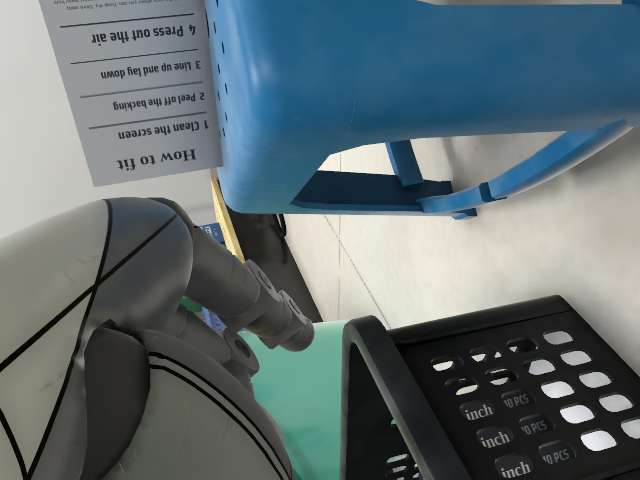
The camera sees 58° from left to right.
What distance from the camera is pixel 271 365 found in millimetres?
759

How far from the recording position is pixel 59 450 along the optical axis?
68 millimetres

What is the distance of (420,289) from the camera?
0.677 m

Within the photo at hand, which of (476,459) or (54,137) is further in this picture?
(54,137)

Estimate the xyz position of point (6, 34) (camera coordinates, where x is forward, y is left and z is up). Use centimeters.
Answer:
(170.6, 92.5, 60.6)

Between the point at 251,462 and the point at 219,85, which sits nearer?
the point at 251,462

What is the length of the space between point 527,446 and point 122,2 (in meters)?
0.336

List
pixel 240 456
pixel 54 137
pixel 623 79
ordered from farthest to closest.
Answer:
pixel 54 137, pixel 623 79, pixel 240 456

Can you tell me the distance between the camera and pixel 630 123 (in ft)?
0.909

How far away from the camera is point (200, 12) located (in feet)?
1.118

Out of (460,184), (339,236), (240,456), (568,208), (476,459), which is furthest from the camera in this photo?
(339,236)

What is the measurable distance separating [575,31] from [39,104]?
6.306 ft

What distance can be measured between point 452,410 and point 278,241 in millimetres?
1121

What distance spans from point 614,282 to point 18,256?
0.369 meters

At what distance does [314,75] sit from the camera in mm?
239

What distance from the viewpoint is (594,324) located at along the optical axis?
396 mm

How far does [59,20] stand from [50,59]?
167.1cm

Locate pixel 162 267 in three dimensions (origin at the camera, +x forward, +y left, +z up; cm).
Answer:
(11.0, 3.0, -0.5)

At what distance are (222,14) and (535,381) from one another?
27.9 centimetres

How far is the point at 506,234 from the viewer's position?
480 millimetres

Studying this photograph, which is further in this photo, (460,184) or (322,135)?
(460,184)

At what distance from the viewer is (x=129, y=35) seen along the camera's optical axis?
13.25 inches

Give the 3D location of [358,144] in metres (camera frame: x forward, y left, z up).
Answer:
(0.284, -0.019, 0.047)
